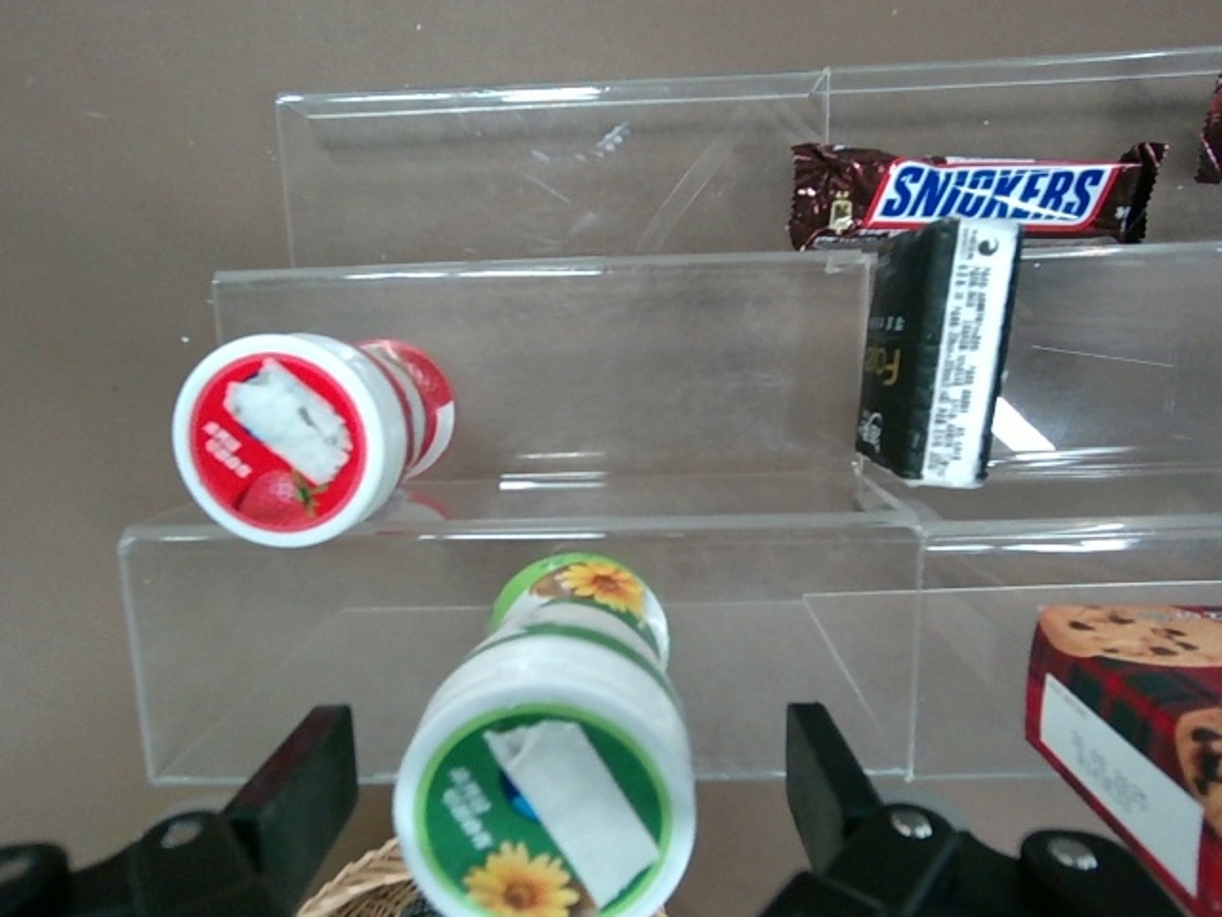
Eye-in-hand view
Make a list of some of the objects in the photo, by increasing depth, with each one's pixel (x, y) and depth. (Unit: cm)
red cookie box: [1125, 702], 16.5 cm
clear acrylic display rack: [640, 367], 26.6 cm
brown chocolate bar: [841, 193], 29.5 cm

